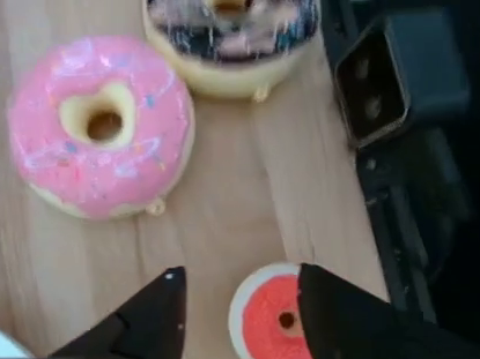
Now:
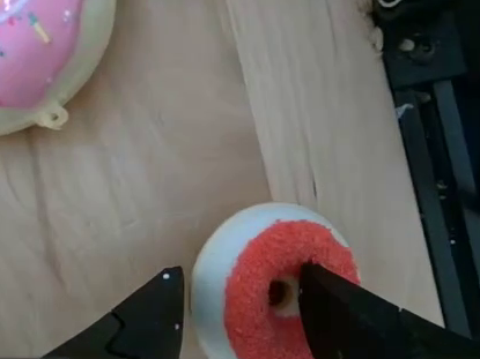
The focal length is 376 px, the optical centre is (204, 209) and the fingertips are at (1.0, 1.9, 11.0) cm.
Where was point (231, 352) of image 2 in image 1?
[247, 353]
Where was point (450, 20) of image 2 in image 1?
[397, 155]
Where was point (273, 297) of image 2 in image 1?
[283, 323]
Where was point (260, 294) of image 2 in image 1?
[269, 318]
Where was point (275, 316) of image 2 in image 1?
[284, 336]
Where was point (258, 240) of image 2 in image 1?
[270, 284]
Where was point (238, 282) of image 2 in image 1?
[252, 309]
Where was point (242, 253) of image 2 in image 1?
[257, 292]
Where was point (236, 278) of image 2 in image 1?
[251, 307]
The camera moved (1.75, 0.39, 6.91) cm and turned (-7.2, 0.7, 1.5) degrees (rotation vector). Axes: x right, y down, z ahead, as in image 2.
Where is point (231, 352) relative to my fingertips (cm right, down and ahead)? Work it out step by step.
Same point in image 1: (247, 353)
Lens distortion: small
Without the rotation = (247, 353) rotated by (7.2, -0.7, -1.5) degrees = (244, 300)
Parallax in y = 300 − 352 = -52 px
Pixels from centre = 300 − 209 = 91 px
Depth = (focal length × move down − pixels from centre × move ahead) / parallax = (376 × 0.39 − 91 × 6.91) / (-52) = (146.64 − 628.81) / (-52) = -482.17 / (-52) = 9.3 cm
Right of the camera = (x − centre x) × depth / focal length = (231 − 204) × 9.3 / 376 = 0.7 cm
Down from the camera = (y − centre y) × depth / focal length = (352 − 209) × 9.3 / 376 = 3.5 cm
Offset = (right, down, depth) − fingertips = (0.7, 3.5, 9.3) − (1.0, 1.9, 11.0) = (-0.3, 1.6, -1.7) cm
Between the fingers? yes
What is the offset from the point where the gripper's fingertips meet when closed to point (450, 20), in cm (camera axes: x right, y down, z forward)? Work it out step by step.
Same point in image 1: (397, 155)
Lens distortion: small
Without the rotation = (397, 155) rotated by (7.2, -0.7, -1.5) degrees = (394, 101)
Parallax in y = 101 − 20 = 81 px
Pixels from centre = 101 − 209 = -108 px
Depth = (focal length × move down − pixels from centre × move ahead) / parallax = (376 × 0.39 − (-108) × 6.91) / 81 = (146.64 − (-746.28)) / 81 = 892.92 / 81 = 11.0 cm
Right of the camera = (x − centre x) × depth / focal length = (450 − 204) × 11.0 / 376 = 7.2 cm
Down from the camera = (y − centre y) × depth / focal length = (20 − 209) × 11.0 / 376 = -5.5 cm
Offset = (right, down, depth) − fingertips = (7.2, -5.5, 11.0) − (1.0, 1.9, 11.0) = (6.2, -7.4, 0.0) cm
Between the fingers? no
